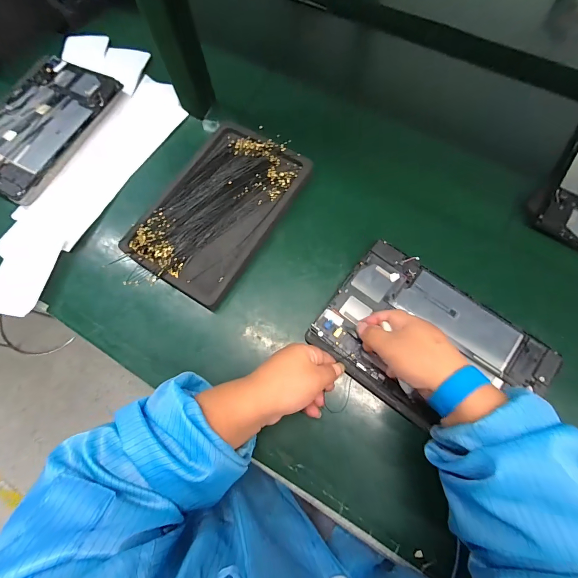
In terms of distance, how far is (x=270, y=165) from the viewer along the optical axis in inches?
17.27

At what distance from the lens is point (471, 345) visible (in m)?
0.356

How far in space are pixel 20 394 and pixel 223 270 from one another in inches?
48.83

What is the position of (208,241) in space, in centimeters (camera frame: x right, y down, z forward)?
(-10.8, -6.4, 40.9)

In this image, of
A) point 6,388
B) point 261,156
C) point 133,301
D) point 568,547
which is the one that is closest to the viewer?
point 568,547

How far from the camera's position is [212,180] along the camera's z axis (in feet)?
1.419

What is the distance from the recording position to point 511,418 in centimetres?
22.8

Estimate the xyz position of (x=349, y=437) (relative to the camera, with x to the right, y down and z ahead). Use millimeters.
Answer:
(68, 165, 350)

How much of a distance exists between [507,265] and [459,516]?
30.2 cm

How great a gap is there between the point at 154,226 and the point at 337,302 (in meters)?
0.259

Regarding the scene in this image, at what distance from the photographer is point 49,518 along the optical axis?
0.637 ft

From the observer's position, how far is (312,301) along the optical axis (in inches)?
15.54

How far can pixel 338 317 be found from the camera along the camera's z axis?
1.215 ft

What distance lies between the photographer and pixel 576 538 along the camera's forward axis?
7.79 inches

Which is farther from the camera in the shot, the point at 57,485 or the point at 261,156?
the point at 261,156

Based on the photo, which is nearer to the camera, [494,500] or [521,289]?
[494,500]

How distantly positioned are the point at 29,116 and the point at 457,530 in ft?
2.420

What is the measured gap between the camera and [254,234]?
1.352 ft

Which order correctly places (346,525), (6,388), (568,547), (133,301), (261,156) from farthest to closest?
(6,388)
(261,156)
(133,301)
(346,525)
(568,547)

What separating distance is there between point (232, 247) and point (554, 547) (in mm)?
385

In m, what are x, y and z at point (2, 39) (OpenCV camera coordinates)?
(-0.480, -0.420, 0.503)

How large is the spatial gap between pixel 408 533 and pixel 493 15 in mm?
982
